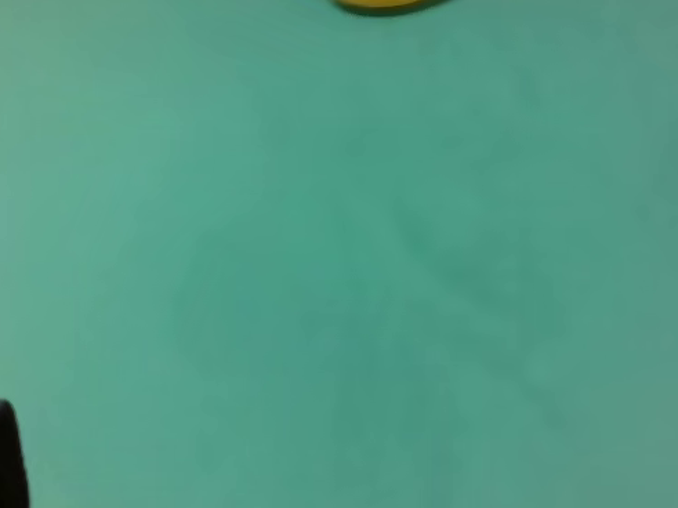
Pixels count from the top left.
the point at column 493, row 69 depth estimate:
47.8 cm
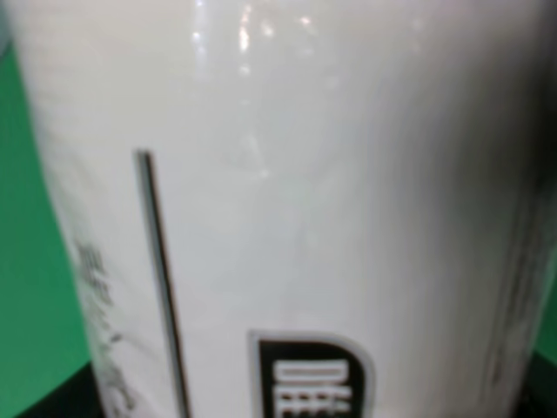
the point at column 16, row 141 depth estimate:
45.1 cm
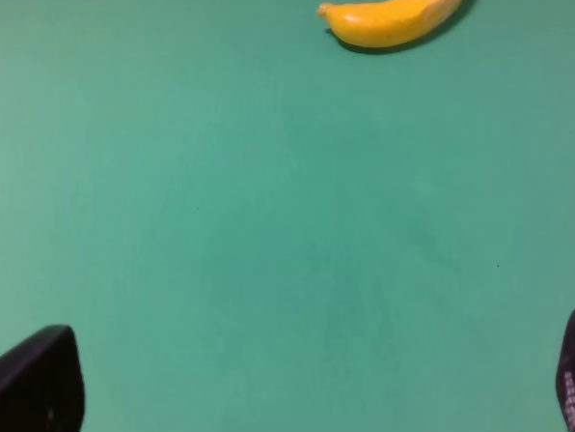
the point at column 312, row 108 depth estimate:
47.1 cm
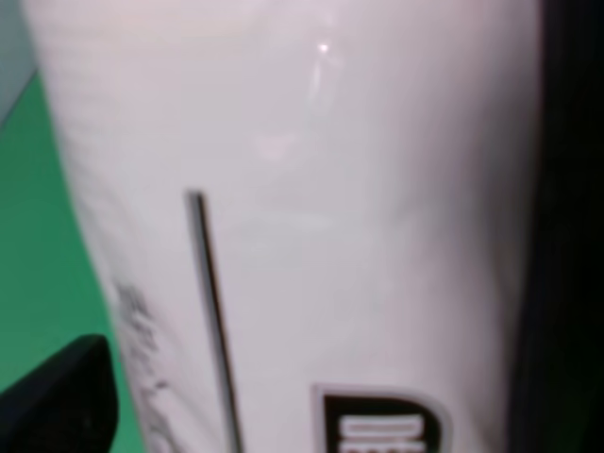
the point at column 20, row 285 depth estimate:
41.4 cm
